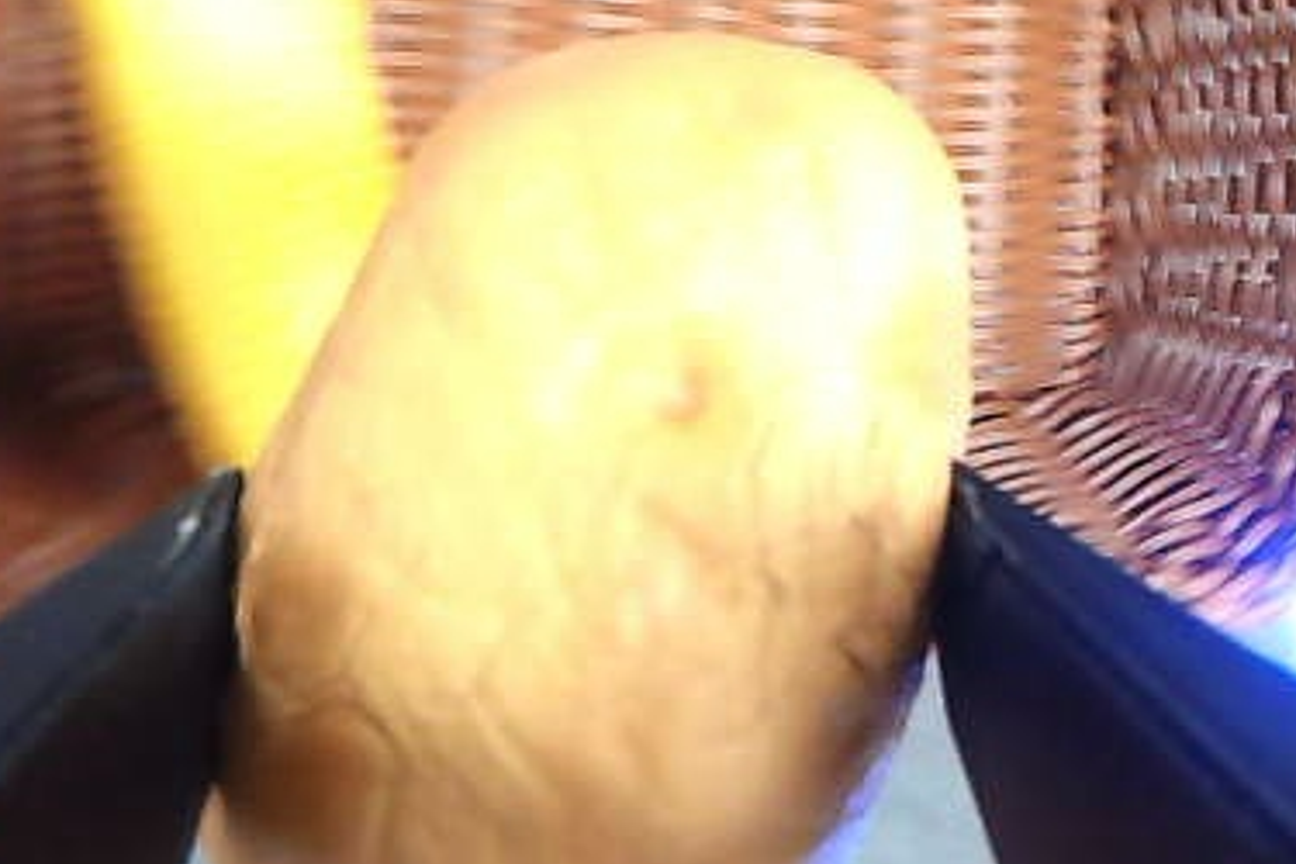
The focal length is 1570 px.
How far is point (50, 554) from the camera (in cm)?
28.1
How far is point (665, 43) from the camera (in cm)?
12.4
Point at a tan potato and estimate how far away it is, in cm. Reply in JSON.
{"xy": [596, 509], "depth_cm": 10.4}
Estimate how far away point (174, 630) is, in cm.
11.1
